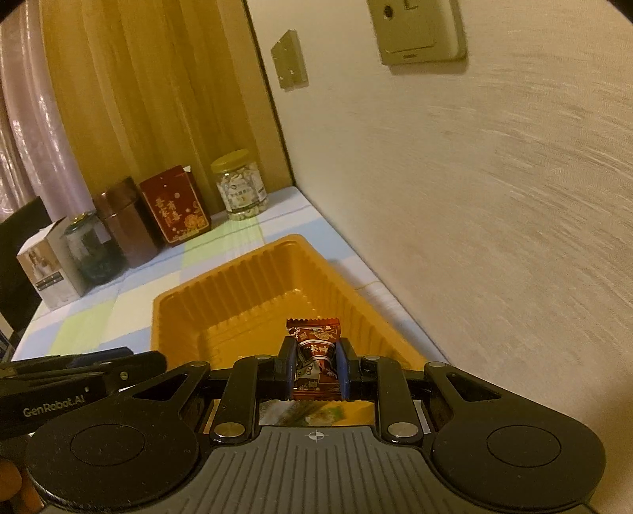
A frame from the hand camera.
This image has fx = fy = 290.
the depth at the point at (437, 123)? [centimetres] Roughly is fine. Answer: approx. 16 cm
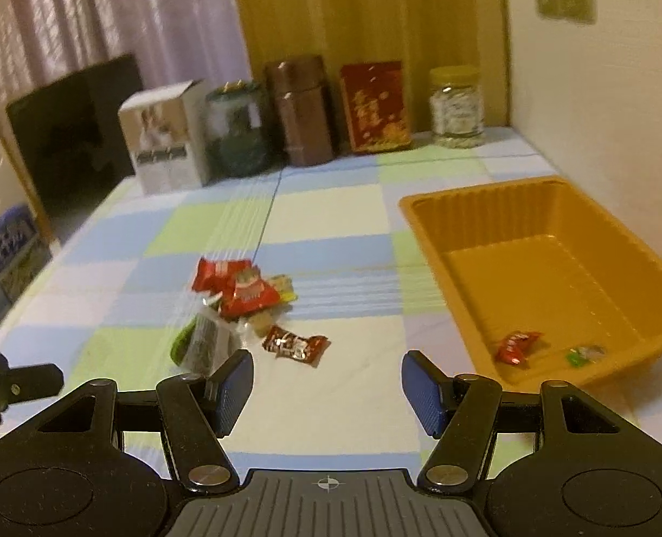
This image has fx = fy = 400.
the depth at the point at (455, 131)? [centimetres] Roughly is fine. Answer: approx. 66 cm
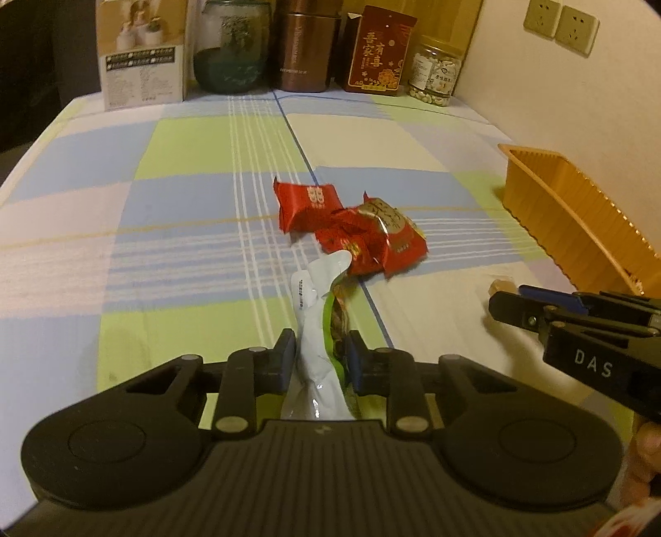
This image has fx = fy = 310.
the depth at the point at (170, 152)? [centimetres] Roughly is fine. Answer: approx. 29 cm
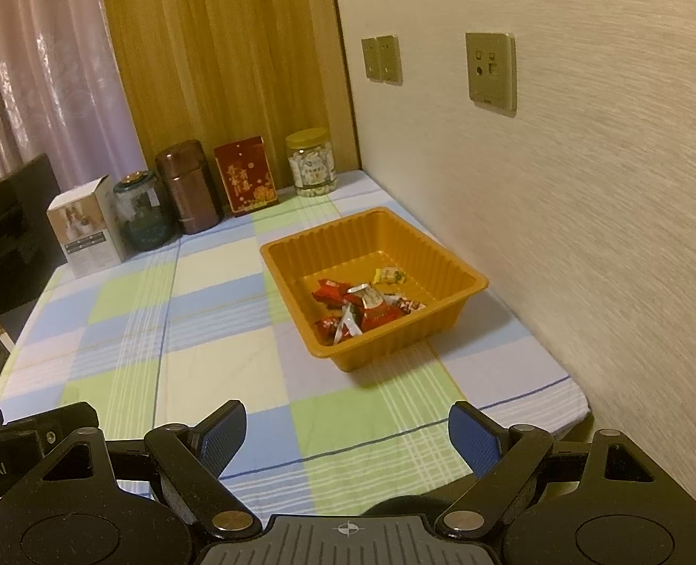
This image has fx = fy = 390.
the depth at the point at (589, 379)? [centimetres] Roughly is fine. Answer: approx. 35 cm
